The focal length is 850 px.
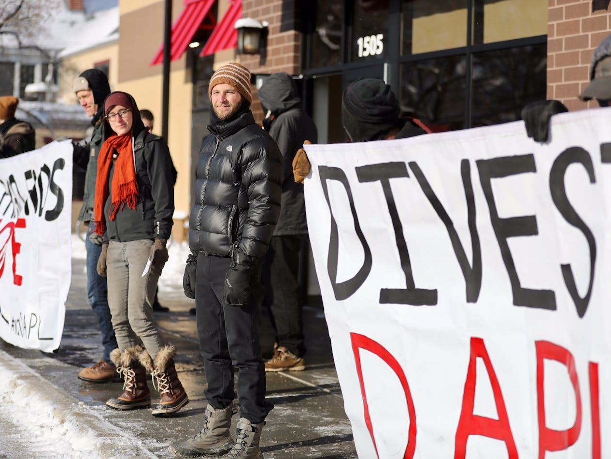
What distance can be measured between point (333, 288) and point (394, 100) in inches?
38.9

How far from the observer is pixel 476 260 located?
306 cm

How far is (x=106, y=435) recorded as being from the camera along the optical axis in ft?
14.6

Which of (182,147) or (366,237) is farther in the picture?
(182,147)

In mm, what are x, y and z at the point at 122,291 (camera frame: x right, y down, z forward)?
(-1084, 367, 5070)

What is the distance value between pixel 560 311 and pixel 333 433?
2.20m

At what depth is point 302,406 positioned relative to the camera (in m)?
5.23

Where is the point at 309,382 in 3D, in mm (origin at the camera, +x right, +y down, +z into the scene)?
(27, 1060, 5898)

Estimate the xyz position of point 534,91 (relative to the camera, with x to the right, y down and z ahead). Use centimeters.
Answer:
(296, -178, 1099)

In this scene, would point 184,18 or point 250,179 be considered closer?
point 250,179

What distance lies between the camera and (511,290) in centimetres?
293

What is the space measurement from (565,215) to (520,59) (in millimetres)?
7723

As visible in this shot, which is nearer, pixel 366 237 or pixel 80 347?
pixel 366 237

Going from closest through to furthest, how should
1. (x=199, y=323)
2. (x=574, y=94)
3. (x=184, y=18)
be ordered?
(x=199, y=323)
(x=574, y=94)
(x=184, y=18)

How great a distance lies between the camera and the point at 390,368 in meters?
3.43

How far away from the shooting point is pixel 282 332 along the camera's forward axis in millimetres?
6299

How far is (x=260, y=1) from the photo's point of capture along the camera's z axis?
9834 mm

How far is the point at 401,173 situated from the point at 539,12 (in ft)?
13.0

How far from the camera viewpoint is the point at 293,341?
20.7 feet

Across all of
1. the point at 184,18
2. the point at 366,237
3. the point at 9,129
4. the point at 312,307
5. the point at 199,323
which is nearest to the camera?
the point at 366,237

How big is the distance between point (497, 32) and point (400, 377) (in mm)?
4552

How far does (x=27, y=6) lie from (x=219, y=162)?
89.8 feet

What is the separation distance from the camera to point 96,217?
523 centimetres
